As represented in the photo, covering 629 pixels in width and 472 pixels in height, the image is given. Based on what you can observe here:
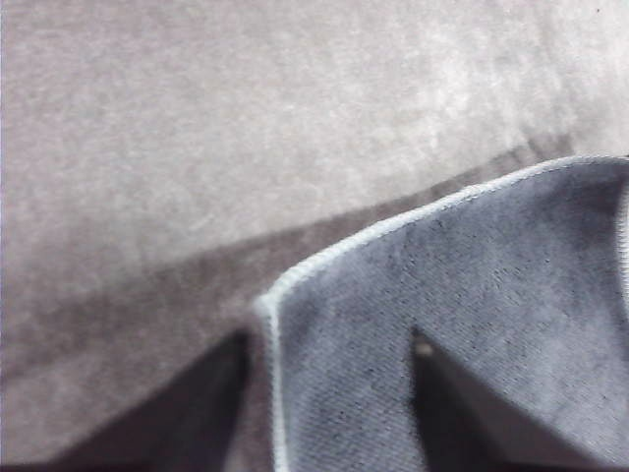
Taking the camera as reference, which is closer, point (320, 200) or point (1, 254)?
point (1, 254)

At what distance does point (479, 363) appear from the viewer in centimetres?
20.1

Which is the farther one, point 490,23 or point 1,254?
point 490,23

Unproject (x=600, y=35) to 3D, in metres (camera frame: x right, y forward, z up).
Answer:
(0.210, 0.343, 0.153)

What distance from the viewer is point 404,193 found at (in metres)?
0.20

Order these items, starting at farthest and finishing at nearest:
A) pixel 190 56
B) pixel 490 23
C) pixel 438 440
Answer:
pixel 490 23, pixel 190 56, pixel 438 440

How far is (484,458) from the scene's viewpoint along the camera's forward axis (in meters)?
0.08

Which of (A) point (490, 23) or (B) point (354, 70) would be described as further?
(A) point (490, 23)

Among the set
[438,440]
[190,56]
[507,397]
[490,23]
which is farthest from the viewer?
[490,23]

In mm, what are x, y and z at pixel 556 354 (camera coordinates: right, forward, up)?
(120, 235, -63)

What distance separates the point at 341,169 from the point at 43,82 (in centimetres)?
10.1

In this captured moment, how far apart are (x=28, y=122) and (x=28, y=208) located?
0.94 inches

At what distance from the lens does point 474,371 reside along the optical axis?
19.8cm

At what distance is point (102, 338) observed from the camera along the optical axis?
121 millimetres

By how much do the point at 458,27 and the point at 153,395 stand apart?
0.23 m

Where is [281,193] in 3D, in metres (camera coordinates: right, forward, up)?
(-0.016, 0.160, 0.015)

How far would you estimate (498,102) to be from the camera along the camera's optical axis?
248 millimetres

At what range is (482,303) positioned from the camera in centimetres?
21.0

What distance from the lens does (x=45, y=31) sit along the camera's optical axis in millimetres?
127

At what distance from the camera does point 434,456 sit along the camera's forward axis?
0.10 metres

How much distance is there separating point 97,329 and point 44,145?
0.171ft

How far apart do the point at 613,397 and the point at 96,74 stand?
0.986 ft

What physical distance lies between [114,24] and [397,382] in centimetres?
15.7
